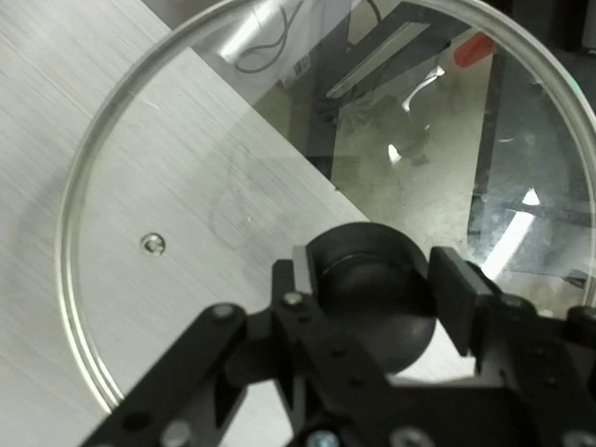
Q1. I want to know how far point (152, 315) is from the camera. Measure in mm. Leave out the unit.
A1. 311

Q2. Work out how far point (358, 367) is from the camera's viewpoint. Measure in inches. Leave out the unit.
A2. 3.6

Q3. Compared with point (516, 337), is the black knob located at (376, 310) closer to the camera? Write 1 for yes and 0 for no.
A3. 0

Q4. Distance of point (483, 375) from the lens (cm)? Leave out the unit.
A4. 11.6

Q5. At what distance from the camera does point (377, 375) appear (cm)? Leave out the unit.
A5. 9.1

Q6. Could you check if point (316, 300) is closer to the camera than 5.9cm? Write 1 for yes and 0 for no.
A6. 0

